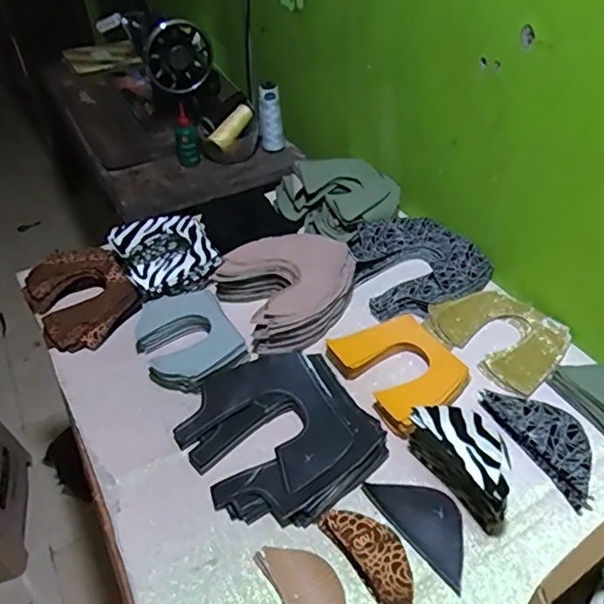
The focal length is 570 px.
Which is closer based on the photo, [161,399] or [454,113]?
[161,399]

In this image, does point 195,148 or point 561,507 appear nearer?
point 561,507

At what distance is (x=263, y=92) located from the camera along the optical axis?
108.6 cm

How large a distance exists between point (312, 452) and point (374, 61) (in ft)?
2.062

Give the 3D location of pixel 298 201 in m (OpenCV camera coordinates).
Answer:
(-0.006, -0.163, 0.922)

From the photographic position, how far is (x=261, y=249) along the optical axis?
32.63 inches

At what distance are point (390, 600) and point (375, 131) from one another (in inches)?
28.14

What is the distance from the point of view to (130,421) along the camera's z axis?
26.85 inches

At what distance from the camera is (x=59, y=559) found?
50.60 inches

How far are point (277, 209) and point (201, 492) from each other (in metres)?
0.495

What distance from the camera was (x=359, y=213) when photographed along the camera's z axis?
0.882 meters

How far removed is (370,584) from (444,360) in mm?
277

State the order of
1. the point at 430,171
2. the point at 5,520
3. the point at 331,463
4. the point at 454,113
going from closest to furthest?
the point at 331,463 → the point at 454,113 → the point at 430,171 → the point at 5,520

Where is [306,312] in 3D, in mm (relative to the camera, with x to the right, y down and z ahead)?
(6, 14, 731)

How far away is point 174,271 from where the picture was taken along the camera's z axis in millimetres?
809

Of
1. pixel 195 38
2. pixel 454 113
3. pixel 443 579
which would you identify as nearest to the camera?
pixel 443 579

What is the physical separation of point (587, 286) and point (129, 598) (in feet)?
2.039

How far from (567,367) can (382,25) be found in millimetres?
562

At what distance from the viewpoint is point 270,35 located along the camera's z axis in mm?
1178

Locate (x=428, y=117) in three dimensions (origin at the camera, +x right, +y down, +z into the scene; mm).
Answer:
(186, -270, 834)

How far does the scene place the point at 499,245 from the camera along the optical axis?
81.3cm

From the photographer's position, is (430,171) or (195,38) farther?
(195,38)

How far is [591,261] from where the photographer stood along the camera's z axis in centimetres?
69.7
